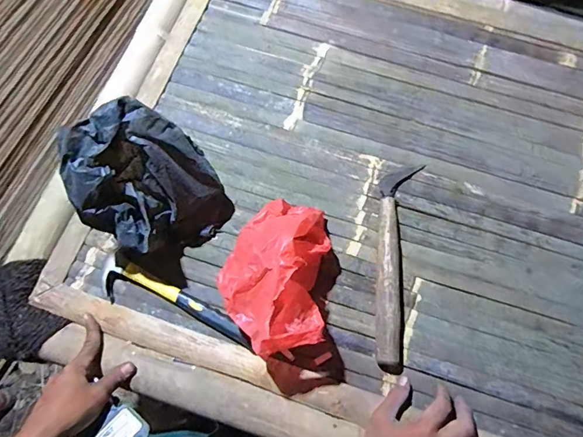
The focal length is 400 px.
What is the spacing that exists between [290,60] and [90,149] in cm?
42.3

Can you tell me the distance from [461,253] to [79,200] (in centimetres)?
56.7

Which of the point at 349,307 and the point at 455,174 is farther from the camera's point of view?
the point at 455,174

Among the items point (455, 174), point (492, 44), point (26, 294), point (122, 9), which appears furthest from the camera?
point (122, 9)

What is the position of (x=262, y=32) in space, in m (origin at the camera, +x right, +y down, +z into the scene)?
(-0.056, -0.366, 0.780)

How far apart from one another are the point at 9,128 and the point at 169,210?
0.839 m

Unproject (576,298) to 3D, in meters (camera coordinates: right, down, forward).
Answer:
(0.442, 0.125, 0.611)

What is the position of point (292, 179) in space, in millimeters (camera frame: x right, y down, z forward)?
(1, -67, 681)

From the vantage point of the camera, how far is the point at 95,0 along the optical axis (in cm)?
127.1

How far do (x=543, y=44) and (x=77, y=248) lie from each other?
92.8cm

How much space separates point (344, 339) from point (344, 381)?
0.192ft

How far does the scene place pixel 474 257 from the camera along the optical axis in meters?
0.639

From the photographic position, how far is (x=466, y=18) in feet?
2.579

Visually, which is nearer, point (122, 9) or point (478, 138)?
point (478, 138)

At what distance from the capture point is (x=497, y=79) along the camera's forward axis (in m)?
0.743

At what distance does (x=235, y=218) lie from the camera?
2.167 ft

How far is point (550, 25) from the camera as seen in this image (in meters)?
0.815

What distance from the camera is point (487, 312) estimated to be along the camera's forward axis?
60.6cm

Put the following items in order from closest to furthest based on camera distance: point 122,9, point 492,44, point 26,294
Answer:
1. point 26,294
2. point 492,44
3. point 122,9

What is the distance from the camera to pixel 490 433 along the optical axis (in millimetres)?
552

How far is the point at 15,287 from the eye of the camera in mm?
607

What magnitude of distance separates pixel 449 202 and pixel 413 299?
0.180 metres

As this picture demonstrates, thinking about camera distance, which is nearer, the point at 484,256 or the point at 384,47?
the point at 484,256
